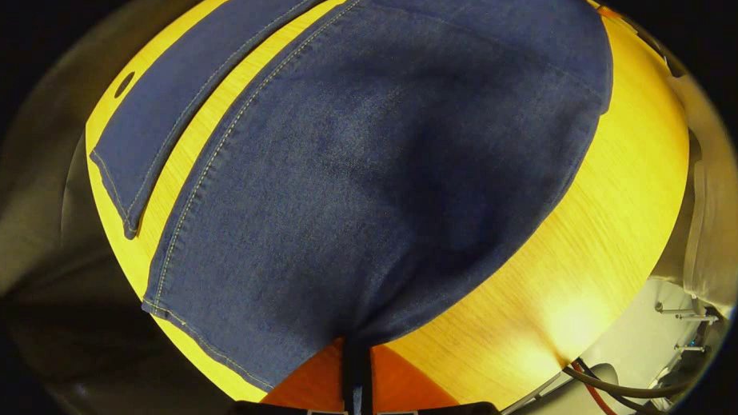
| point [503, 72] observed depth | 0.10 metres |
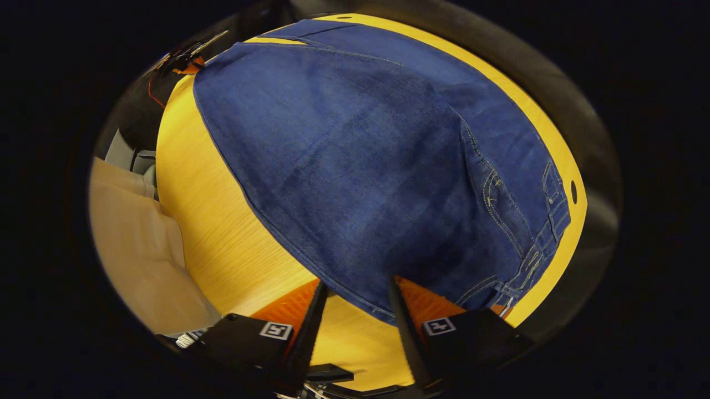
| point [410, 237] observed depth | 0.13 metres |
